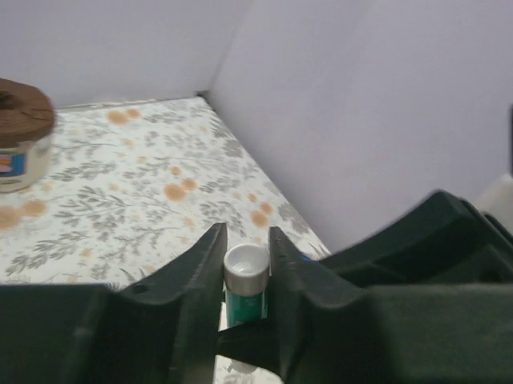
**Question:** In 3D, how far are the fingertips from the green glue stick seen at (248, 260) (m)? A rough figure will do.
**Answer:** 0.02 m.

